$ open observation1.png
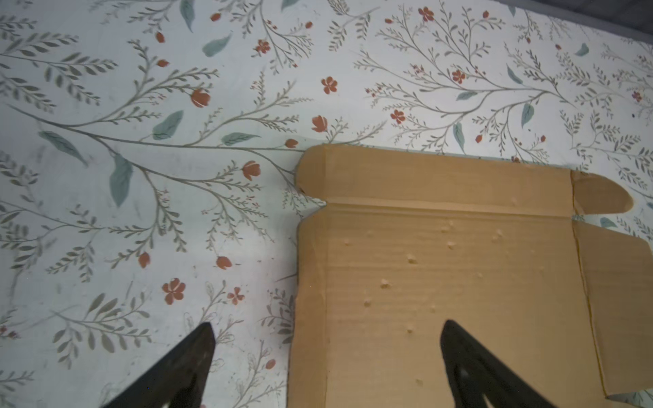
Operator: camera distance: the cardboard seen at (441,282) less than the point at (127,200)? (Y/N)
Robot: N.
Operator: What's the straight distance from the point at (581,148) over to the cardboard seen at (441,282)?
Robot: Around 0.236 m.
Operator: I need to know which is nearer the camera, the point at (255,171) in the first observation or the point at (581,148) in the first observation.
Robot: The point at (255,171) in the first observation.
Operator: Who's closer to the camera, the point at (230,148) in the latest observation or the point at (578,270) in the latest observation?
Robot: The point at (230,148) in the latest observation.
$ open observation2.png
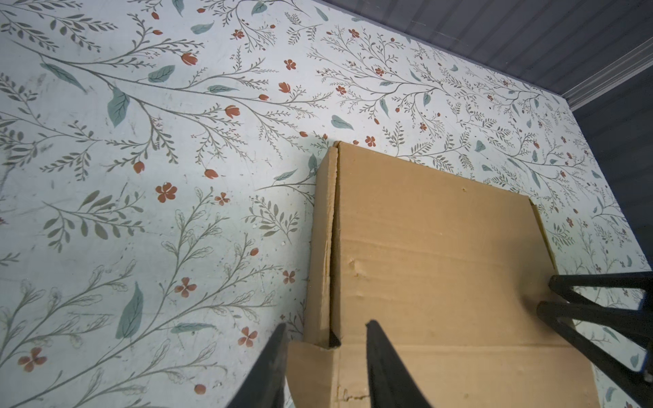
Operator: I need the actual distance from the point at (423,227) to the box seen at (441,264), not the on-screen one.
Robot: Around 0.034 m.
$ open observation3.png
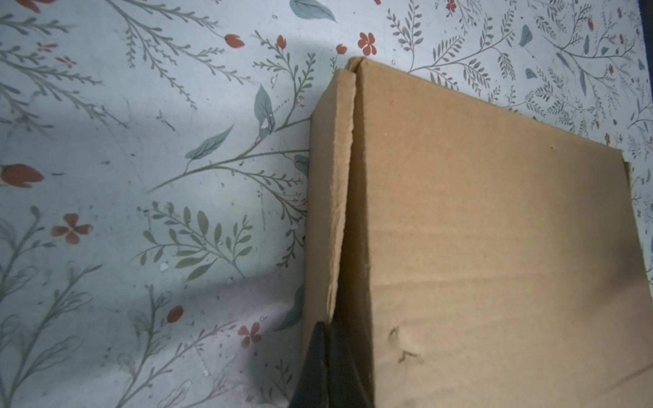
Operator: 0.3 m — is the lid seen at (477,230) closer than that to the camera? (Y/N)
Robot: Y.
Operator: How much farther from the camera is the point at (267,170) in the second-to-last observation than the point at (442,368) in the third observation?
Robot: 0.148 m.
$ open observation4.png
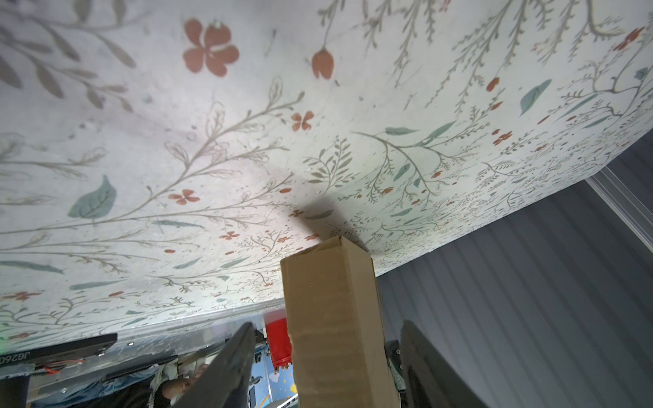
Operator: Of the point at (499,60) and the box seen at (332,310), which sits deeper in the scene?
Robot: The box seen at (332,310).
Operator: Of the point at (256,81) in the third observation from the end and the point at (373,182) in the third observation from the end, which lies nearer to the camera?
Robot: The point at (373,182) in the third observation from the end.
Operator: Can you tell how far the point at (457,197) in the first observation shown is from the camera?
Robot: Around 0.228 m.
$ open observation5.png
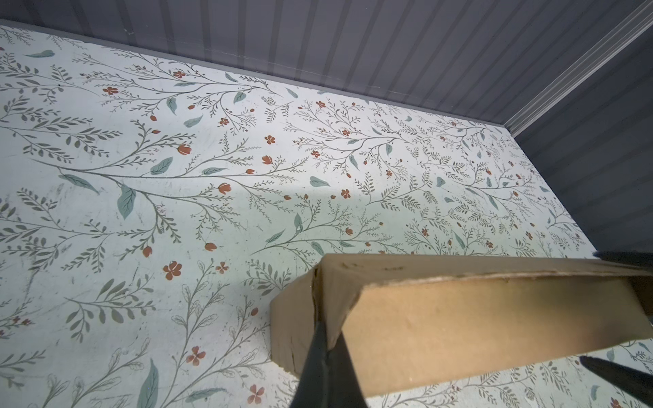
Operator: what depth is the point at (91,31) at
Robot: Around 0.364 m.
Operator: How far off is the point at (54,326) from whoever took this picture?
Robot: Around 0.185 m.
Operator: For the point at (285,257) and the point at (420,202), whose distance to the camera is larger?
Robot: The point at (420,202).
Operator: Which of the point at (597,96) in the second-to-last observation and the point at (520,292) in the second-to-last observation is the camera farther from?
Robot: The point at (520,292) in the second-to-last observation.
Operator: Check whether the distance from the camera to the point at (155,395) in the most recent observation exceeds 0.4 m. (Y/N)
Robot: N.
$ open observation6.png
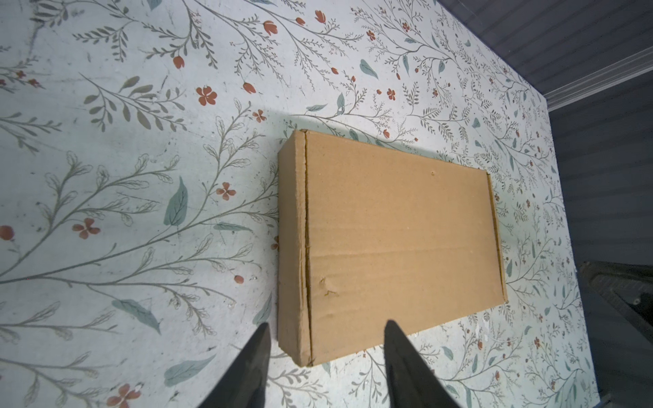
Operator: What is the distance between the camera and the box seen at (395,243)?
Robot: Around 0.210 m.
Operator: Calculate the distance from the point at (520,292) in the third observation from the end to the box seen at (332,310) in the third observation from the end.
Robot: Around 0.809 m.
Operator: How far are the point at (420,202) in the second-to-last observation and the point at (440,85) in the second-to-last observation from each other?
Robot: Around 0.347 m.
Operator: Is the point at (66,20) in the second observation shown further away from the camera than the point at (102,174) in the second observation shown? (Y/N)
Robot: Y.
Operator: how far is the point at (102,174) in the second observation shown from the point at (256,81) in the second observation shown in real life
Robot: Around 0.176 m.
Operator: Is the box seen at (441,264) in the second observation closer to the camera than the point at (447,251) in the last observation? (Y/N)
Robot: Y.
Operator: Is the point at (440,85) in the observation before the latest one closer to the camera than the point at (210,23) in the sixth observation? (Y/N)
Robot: N.
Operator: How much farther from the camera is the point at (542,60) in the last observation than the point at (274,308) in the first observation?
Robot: 0.408 m.
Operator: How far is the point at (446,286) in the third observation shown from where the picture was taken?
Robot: Around 0.101 m.
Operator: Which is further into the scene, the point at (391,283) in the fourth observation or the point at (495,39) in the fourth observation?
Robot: The point at (391,283) in the fourth observation.
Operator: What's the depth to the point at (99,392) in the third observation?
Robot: Around 0.101 m.
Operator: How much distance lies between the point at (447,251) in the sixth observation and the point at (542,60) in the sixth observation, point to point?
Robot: Around 0.678 m.
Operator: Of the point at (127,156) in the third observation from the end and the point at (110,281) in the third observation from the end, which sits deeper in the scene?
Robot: The point at (110,281) in the third observation from the end.
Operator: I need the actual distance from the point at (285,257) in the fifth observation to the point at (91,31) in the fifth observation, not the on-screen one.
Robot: Around 0.463 m.
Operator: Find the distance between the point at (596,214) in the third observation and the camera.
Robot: Around 0.171 m.
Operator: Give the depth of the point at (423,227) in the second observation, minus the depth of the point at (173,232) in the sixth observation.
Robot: 0.044 m.
